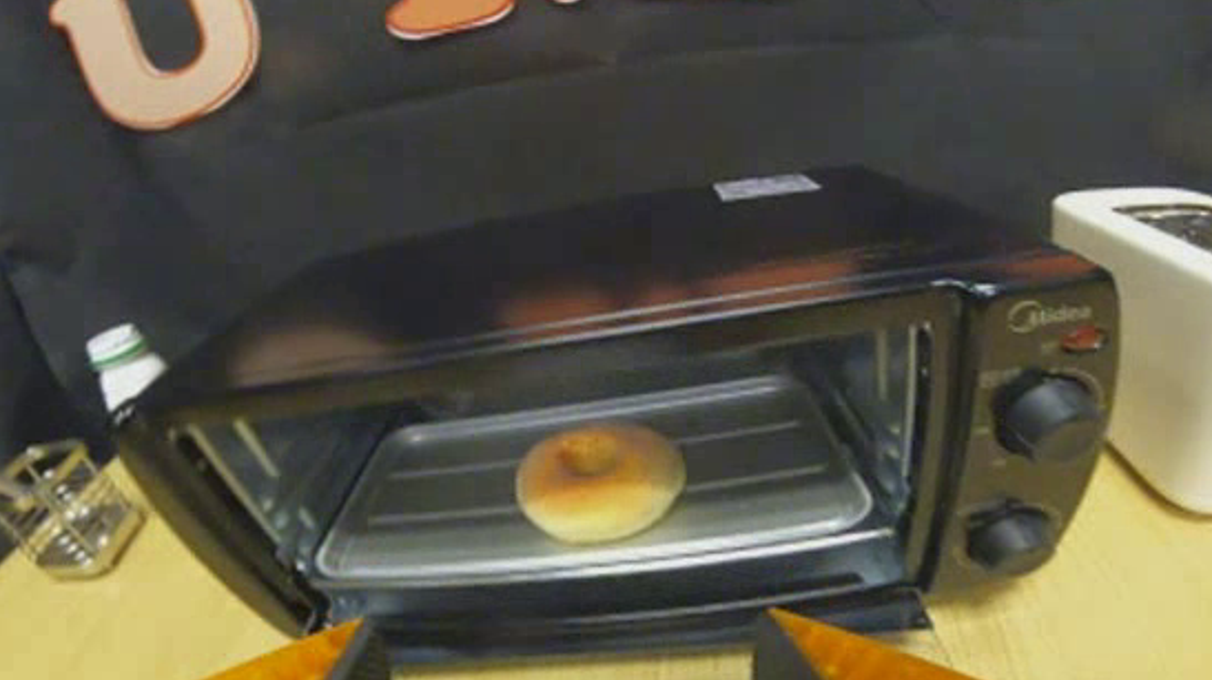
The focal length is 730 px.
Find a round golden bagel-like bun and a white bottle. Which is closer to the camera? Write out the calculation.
Round golden bagel-like bun: at (599, 481), depth ≈ 30.0 cm
White bottle: at (125, 364), depth ≈ 39.6 cm
Depths: 30.0 < 39.6
Closer to the camera: round golden bagel-like bun
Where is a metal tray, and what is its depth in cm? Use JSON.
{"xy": [457, 510], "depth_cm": 33.2}
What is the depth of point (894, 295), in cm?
20.1
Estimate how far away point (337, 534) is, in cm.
32.6
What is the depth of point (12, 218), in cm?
66.6
